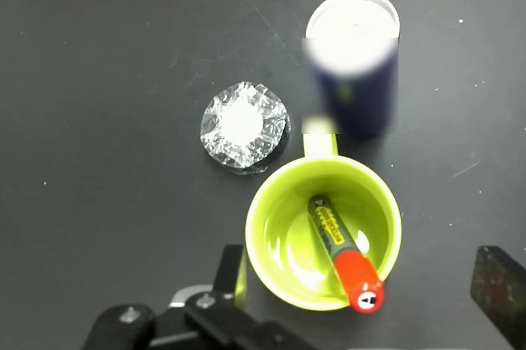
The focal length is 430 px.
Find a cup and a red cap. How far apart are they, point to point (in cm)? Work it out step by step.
Cup: pixel (289, 258), depth: about 32.3 cm
Red cap: pixel (356, 273), depth: about 22.1 cm
Gap in the image plane: about 3.4 cm
Depth gap = 32.3 - 22.1 = 10.2 cm
Distance = sqrt(gap in the image plane^2 + depth gap^2) = sqrt(3.4^2 + 10.2^2) = 10.8 cm
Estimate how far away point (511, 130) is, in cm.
31.5
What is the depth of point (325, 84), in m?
0.260
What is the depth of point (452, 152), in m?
0.322
